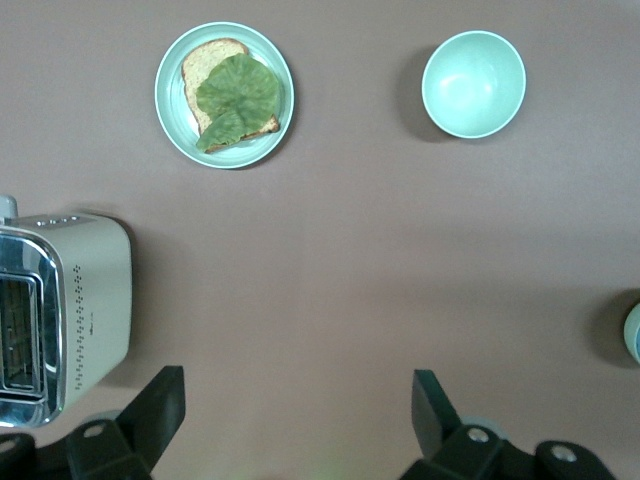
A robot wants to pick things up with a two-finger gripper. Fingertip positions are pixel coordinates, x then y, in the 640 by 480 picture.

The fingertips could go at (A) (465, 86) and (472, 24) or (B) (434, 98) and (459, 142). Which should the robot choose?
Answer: A

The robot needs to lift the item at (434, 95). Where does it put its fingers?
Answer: [[469, 96], [494, 138]]

